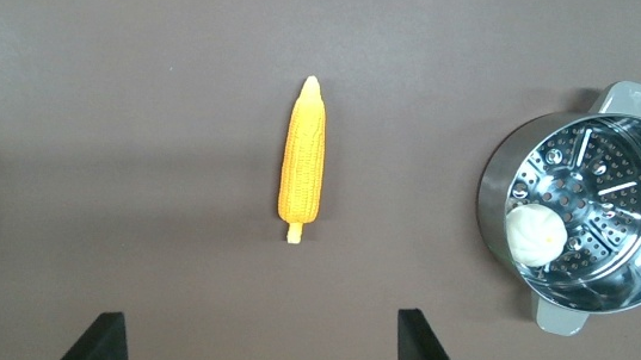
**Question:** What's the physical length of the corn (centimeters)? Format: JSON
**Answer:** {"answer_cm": 20.8}

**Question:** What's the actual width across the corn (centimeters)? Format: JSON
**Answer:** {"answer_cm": 4.6}

